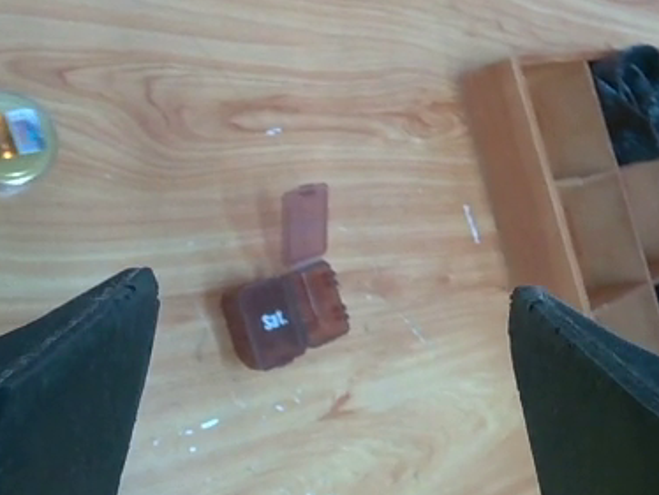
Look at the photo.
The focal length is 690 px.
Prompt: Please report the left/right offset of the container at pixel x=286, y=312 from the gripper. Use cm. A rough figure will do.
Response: Left: 2 centimeters

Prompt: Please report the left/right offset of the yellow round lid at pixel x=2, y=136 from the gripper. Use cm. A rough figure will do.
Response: Left: 13 centimeters

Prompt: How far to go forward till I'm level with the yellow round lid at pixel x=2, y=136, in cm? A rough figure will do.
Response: About 11 centimeters

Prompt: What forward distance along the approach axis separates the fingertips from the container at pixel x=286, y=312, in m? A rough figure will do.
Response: About 0.09 meters

